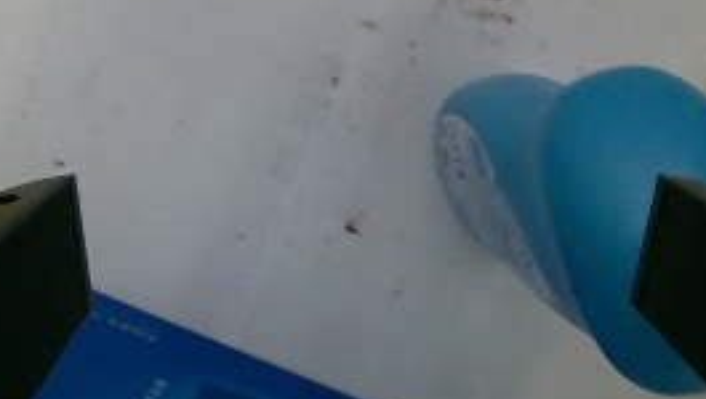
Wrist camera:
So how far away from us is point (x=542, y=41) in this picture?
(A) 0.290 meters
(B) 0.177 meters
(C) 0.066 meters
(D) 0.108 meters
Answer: A
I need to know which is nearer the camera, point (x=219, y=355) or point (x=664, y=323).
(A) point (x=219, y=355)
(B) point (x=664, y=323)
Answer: B
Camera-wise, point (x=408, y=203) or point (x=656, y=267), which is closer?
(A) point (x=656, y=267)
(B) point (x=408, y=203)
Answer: A
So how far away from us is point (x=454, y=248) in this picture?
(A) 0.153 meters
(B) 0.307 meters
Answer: B
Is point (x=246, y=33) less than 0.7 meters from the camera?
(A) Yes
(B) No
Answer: A
